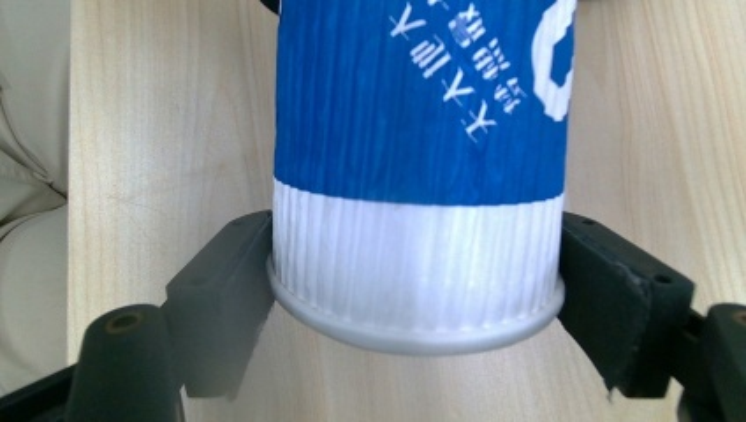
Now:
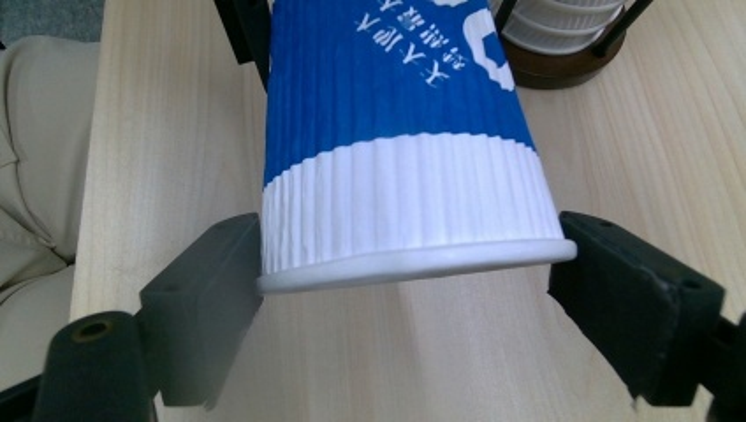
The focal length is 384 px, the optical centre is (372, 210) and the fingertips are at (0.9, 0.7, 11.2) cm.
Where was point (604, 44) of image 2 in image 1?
out of view
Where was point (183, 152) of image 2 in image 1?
[175, 70]
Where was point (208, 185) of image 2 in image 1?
[204, 107]
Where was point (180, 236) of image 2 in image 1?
[177, 163]
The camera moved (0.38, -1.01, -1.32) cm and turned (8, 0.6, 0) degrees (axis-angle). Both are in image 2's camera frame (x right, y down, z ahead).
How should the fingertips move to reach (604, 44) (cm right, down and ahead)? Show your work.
In image 1: out of view, so can't triangulate
Estimated depth ≈ 21.3 cm
Right of the camera ≈ 13.0 cm
Down from the camera ≈ -9.3 cm
Offset = (right, down, depth) - fingertips = (13.0, -9.3, 21.3) - (0.9, 0.7, 11.2) = (12.1, -10.0, 10.1) cm
Would the fingertips close on that exact spot? no
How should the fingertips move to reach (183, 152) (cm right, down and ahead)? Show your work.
In image 1: (175, 70)
Lens distortion: small
With the camera's turn undone = (175, 70) rotated by (-8, -0.6, 0) degrees = (178, 128)
Disparity in y = 128 - 152 = -24 px
Pixels from centre = 128 - 210 = -82 px
Depth = (focal length · move down - pixels from centre · move ahead) / disparity = (384 · (-1.01) - (-82) · (-1.32)) / (-24) = (-387.84 - 108.24) / (-24) = -496.08 / (-24) = 20.7 cm
Right of the camera = (x - centre x) · depth / focal length = (183 - 372) · 20.7 / 384 = -10.2 cm
Down from the camera = (y - centre y) · depth / focal length = (152 - 210) · 20.7 / 384 = -3.1 cm
Offset = (right, down, depth) - fingertips = (-10.2, -3.1, 20.7) - (0.9, 0.7, 11.2) = (-11.1, -3.8, 9.5) cm
Would the fingertips close on that exact spot? no
